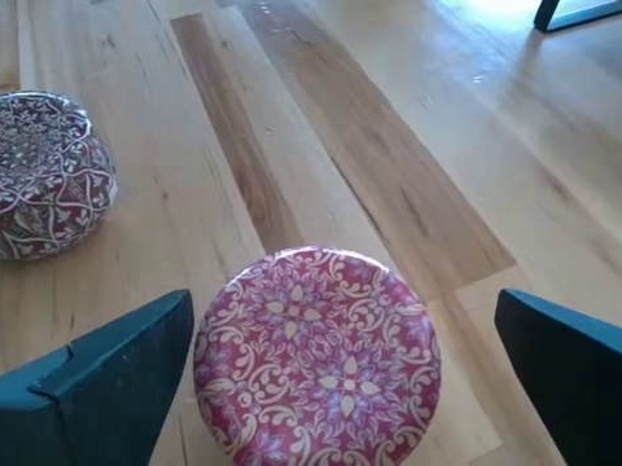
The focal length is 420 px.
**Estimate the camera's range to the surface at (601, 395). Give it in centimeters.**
7.3 centimeters.

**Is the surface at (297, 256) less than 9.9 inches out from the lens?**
Yes.

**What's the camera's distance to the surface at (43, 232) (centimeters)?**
14.6 centimeters.

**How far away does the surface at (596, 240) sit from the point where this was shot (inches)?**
6.6 inches.

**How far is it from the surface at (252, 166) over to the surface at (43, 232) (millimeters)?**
87 millimeters.

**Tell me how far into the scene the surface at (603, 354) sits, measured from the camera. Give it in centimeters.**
7.2 centimeters.

